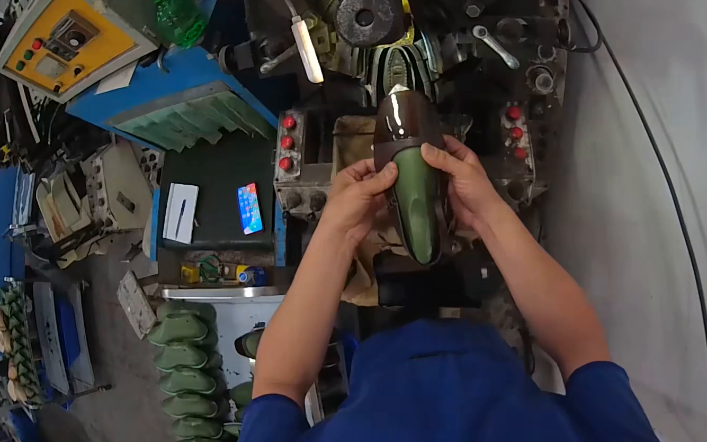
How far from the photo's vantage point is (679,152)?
1.492 ft

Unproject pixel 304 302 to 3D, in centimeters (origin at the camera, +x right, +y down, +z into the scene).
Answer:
(-7.0, 11.2, 44.1)

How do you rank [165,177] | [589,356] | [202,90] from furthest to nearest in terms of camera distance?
1. [165,177]
2. [202,90]
3. [589,356]

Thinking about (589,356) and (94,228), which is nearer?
(589,356)

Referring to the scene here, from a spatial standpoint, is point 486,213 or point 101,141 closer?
point 486,213

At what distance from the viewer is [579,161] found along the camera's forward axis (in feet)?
3.296

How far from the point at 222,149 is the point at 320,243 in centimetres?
78.5

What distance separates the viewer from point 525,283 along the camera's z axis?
397 mm

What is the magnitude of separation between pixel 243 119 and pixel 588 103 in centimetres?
113.5

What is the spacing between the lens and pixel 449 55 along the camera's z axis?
0.491m

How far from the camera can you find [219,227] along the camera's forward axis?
3.491 feet

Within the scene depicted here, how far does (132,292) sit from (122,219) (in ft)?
1.603

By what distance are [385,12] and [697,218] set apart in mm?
753

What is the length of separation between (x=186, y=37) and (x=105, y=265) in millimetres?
2276

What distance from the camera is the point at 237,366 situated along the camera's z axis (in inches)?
35.00

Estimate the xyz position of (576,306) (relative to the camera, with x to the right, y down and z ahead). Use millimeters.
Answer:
(289, 114, 343)

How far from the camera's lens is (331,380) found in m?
1.117

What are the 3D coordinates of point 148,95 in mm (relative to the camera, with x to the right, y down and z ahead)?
(-547, -324, 682)

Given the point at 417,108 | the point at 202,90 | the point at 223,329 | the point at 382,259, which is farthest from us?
the point at 223,329

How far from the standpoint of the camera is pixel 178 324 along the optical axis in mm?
826

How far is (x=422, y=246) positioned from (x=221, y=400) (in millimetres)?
850

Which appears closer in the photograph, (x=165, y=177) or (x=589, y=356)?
(x=589, y=356)

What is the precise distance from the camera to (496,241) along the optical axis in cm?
43.5
